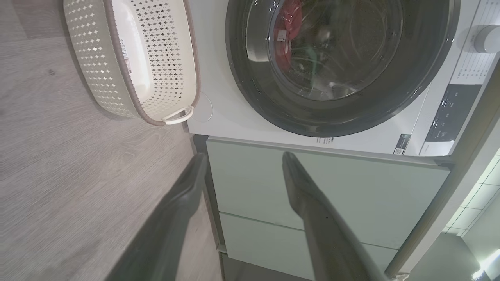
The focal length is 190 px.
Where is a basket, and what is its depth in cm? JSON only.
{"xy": [133, 39], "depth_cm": 49.9}
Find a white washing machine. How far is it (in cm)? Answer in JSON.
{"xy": [356, 76], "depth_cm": 51.8}
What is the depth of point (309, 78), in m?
0.58
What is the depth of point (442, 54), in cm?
38.9
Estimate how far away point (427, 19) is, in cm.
37.5
